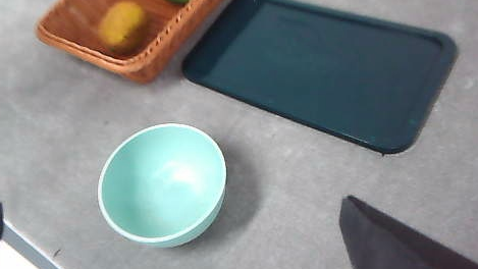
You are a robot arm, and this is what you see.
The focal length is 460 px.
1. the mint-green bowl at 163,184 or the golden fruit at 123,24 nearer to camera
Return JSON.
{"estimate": "mint-green bowl"}
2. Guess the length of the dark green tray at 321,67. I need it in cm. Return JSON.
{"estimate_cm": 27.2}
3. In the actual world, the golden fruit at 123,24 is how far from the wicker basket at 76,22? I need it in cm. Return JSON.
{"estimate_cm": 9.9}
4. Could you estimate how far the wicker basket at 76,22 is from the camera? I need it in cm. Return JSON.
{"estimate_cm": 63.6}
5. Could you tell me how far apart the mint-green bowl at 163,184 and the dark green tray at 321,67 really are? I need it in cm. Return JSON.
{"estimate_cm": 21.9}
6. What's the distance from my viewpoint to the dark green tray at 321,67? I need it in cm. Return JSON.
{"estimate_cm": 51.2}
